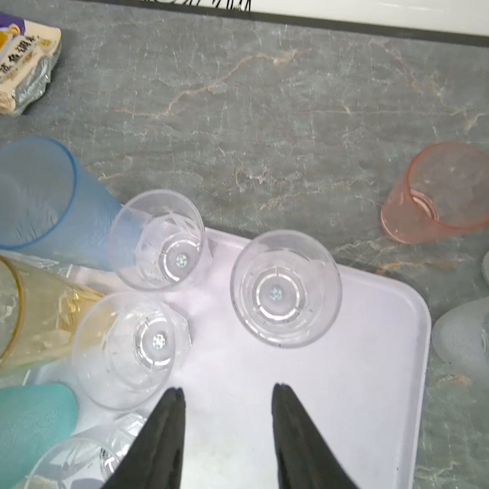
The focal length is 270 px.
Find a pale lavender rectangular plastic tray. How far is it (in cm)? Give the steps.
Location: (356, 377)
Edge pixels: (186, 359), (426, 359)
Apparent span = 426 - 186 = 240 px
Real span ≈ 23.2 cm
Depth = focal length * real span / apparent span = 270 * 23.2 / 240 = 26.1 cm
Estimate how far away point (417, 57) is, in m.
0.348
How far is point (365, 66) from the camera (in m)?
0.354
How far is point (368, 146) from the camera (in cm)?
32.7
